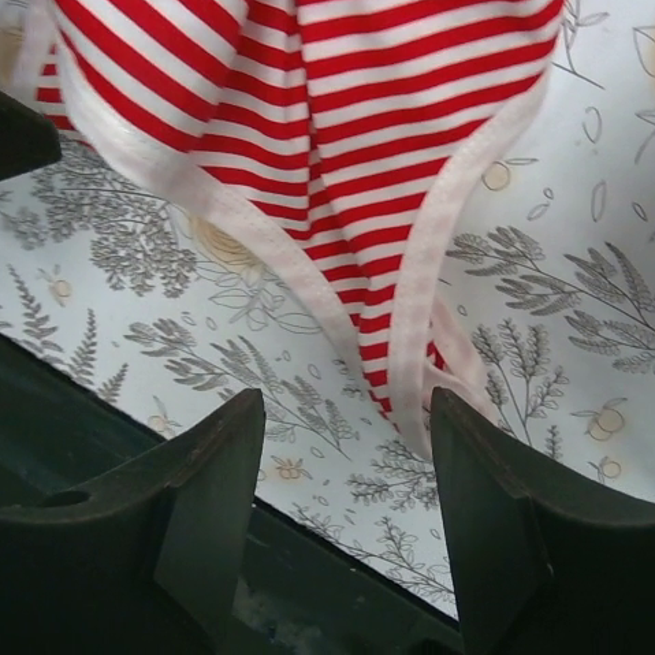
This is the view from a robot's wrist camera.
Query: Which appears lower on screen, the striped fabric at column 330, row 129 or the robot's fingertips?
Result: The robot's fingertips
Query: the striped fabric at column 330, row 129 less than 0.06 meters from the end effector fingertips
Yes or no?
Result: No
